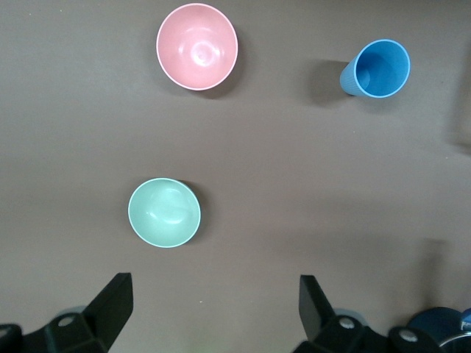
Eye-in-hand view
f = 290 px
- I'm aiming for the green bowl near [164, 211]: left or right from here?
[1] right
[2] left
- 2
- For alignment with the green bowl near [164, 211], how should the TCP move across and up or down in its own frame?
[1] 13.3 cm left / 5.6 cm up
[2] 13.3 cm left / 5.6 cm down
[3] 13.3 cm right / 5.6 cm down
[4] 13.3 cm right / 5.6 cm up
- 2
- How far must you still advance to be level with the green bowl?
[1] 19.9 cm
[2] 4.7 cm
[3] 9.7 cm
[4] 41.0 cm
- 4
